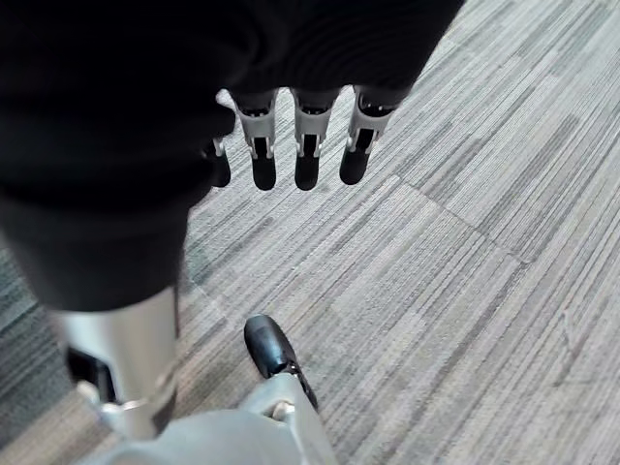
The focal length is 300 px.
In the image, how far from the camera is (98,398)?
0.09 meters

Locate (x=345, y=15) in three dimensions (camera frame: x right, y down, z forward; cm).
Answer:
(0.9, -4.7, 6.2)

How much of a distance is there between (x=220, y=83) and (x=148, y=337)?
0.06 metres

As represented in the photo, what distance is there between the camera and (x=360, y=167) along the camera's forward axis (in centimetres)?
18.1

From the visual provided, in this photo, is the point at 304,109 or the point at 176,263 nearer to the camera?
the point at 176,263

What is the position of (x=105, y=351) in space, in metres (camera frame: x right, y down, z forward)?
(-0.049, 0.025, 0.076)

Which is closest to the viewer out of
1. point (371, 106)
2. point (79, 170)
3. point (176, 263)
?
point (79, 170)

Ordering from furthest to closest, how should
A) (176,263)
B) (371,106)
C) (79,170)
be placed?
(371,106), (176,263), (79,170)

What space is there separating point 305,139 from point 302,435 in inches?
8.31

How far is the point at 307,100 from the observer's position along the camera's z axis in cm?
13.0

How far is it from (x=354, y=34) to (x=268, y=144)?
0.11 m

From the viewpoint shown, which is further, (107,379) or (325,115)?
(325,115)

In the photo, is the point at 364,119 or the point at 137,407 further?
the point at 364,119

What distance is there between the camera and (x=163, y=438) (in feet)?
0.64

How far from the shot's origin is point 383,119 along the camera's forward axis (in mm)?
137

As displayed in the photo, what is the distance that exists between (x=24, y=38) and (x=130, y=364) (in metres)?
0.07

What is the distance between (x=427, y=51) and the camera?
2.99 inches

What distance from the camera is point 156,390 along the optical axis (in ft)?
0.30

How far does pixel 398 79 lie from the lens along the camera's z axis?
8.1cm

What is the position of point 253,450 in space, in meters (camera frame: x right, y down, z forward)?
(-0.032, 0.127, 0.192)

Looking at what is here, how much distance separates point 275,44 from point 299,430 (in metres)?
0.25

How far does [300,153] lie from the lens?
0.18 metres

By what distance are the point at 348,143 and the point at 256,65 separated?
108 millimetres
